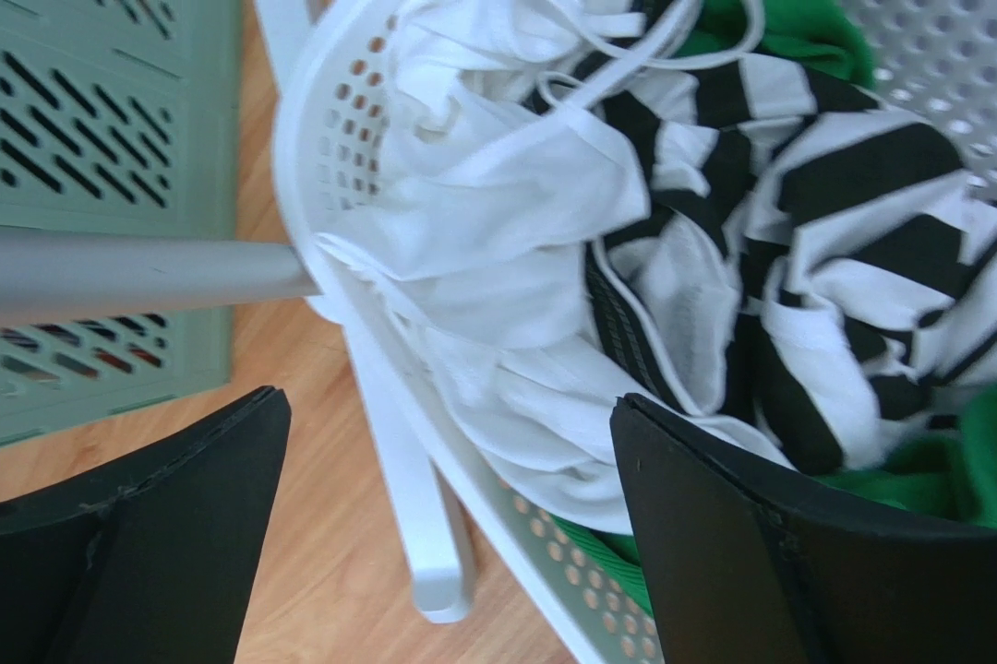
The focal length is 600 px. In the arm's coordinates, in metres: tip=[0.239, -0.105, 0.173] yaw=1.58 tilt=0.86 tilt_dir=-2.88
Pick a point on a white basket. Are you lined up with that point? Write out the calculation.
White basket: at (959, 53)
Where the gripper would land if it went straight down: (504, 364)
Gap right in the image ~ 0.149 m
Gap up in the image ~ 0.105 m
Image right, in the arm's axes = (cos(yaw), sin(yaw)) = (cos(1.58), sin(1.58)) = (-0.009, 1.000)
Image up, in the arm's axes = (-sin(yaw), cos(yaw)) = (-1.000, -0.009)
Move = gap right * image right + gap up * image up = 0.149 * (-0.009, 1.000) + 0.105 * (-1.000, -0.009) = (-0.106, 0.148) m
Goal = tip + move = (0.239, -0.105) + (-0.106, 0.148) = (0.133, 0.043) m
Length of the move = sqrt((-0.106)**2 + 0.148**2) = 0.182 m
Lined up (within 0.02 m)? 0.182 >= 0.02, so no
